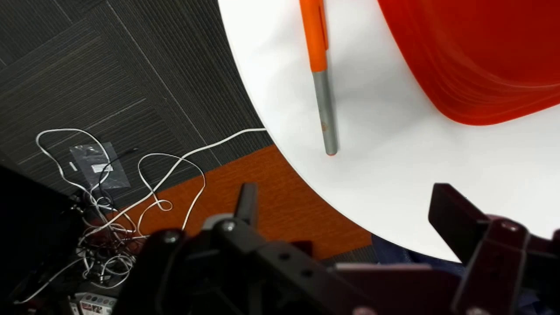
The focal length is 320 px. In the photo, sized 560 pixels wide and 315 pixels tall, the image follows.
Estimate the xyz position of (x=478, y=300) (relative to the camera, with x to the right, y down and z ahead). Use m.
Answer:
(0.044, 0.032, 0.073)

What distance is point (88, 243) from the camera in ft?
4.45

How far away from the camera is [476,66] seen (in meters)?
0.24

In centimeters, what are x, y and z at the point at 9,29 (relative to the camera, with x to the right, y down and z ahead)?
(-80.2, -37.8, 94.5)

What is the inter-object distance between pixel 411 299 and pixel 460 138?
9.68 inches

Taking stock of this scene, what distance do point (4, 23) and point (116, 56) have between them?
0.32m

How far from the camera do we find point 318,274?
0.09m

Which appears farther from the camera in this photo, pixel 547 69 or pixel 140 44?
pixel 140 44

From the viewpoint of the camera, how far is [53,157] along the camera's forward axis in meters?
1.17

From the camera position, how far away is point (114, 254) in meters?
1.39

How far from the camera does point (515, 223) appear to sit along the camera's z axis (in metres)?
0.12

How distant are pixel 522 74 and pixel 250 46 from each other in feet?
0.69

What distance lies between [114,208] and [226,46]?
808mm

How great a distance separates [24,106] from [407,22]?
1272mm

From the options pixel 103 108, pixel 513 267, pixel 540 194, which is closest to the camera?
pixel 513 267

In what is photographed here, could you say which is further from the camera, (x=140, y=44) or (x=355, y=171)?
(x=140, y=44)

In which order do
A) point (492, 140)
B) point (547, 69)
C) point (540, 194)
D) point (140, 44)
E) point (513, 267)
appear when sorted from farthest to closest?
point (140, 44)
point (540, 194)
point (492, 140)
point (547, 69)
point (513, 267)

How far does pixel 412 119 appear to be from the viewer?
28.1cm

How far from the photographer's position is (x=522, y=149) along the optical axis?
0.29 metres

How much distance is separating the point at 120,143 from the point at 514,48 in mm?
1148

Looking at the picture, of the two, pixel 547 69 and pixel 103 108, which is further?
pixel 103 108

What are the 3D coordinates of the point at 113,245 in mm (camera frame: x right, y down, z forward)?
(-730, 378, 1383)

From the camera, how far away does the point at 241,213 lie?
0.417 ft
